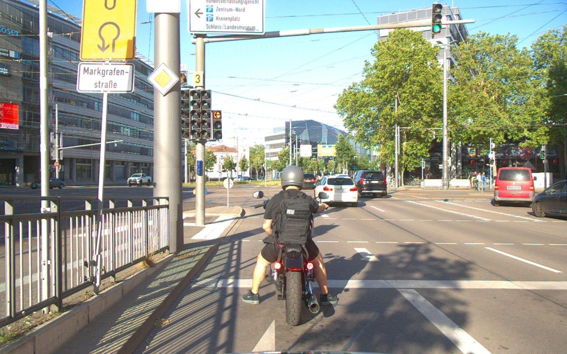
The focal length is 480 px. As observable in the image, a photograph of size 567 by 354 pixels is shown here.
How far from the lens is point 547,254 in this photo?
32.0 ft

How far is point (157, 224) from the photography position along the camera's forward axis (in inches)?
298

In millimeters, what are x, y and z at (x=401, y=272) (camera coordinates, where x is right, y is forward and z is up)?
(1804, 7614, -1495)

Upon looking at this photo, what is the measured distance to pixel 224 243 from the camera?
34.3 ft

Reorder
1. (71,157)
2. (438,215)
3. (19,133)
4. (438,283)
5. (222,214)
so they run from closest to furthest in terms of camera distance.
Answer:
1. (438,283)
2. (222,214)
3. (438,215)
4. (19,133)
5. (71,157)

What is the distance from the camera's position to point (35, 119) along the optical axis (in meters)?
68.4

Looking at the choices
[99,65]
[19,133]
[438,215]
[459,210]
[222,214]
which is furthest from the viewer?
[19,133]

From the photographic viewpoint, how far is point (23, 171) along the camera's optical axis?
6787 cm

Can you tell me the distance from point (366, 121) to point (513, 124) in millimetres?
18243

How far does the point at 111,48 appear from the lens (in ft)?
17.5

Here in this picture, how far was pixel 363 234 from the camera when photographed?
40.7 feet

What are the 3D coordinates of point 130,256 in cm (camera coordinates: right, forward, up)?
(-194, 587, -97)

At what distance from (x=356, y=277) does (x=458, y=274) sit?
1688 millimetres

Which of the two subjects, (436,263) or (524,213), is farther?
(524,213)

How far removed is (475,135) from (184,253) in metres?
58.7

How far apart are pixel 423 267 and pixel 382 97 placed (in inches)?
2207

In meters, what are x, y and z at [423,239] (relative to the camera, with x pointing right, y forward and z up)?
(3.32, 11.69, -1.53)

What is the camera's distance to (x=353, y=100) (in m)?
65.2

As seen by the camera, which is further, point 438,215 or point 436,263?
point 438,215

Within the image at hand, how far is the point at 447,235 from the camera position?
12.4 meters

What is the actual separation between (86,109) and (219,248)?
252 ft

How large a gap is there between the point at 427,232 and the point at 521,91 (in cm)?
5593

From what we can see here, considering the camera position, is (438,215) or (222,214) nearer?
(222,214)
